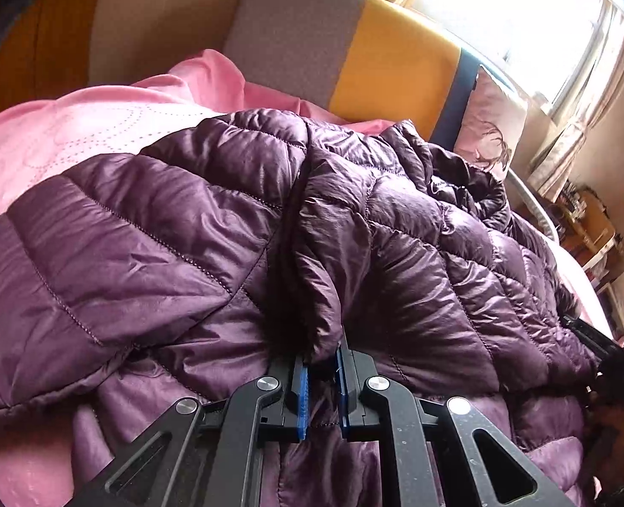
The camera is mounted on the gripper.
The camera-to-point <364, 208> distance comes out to 13.1cm.
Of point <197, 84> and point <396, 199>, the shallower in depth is point <396, 199>.
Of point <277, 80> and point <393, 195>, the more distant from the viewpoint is point <277, 80>.
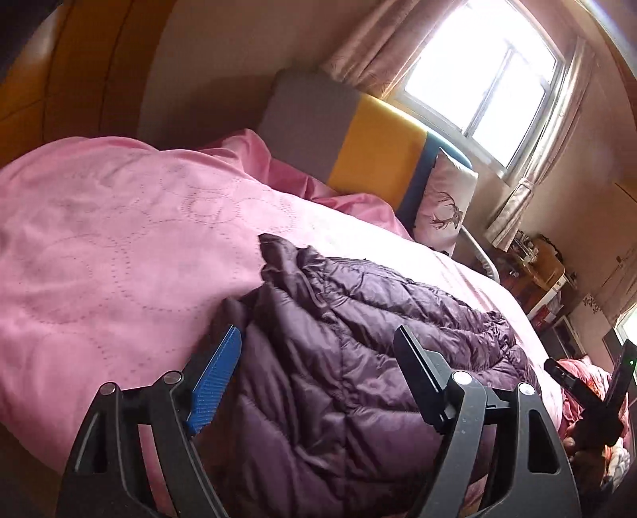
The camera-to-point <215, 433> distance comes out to 14.5cm.
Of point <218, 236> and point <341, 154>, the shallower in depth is point <218, 236>.
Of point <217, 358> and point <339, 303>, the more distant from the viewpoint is point <339, 303>.
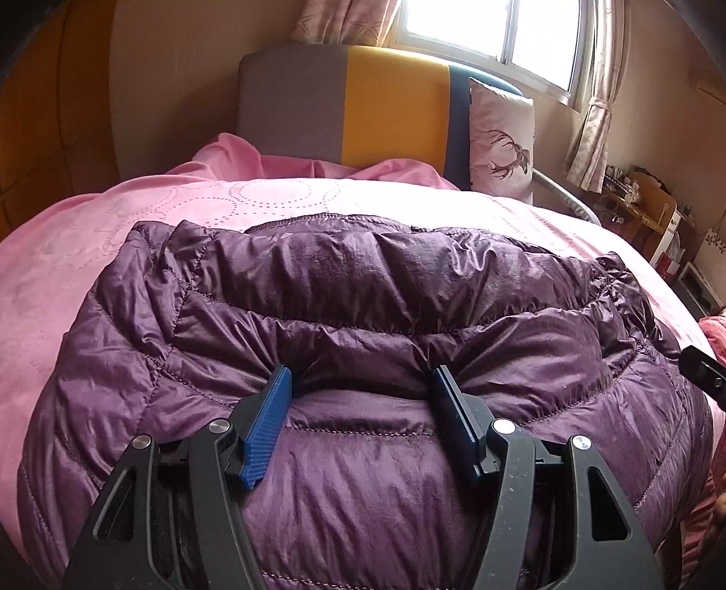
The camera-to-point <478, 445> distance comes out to 6.9cm.
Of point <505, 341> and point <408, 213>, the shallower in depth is point <505, 341>.
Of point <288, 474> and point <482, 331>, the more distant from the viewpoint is point <482, 331>.
